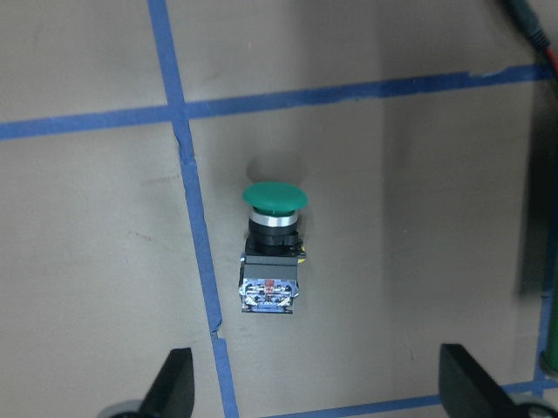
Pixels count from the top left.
1. Please tell me the depth of the spot at pixel [387, 246] as seen from the camera.
0.274m
2. Please tell me the depth of the spot at pixel [231, 338] as seen from the camera.
0.289m
3. Please tell me the depth of the spot at pixel [505, 312] as seen from the camera.
0.293m
4. Please tell me the depth of the spot at pixel [103, 139] as seen from the camera.
0.242m
5. Please tell me the depth of the spot at pixel [425, 29] as seen from the camera.
0.234m
6. Please tell me the depth of the spot at pixel [508, 381] as seen from the camera.
0.312m
7. what is distance of the spot at pixel [188, 395] to the camera
0.138m
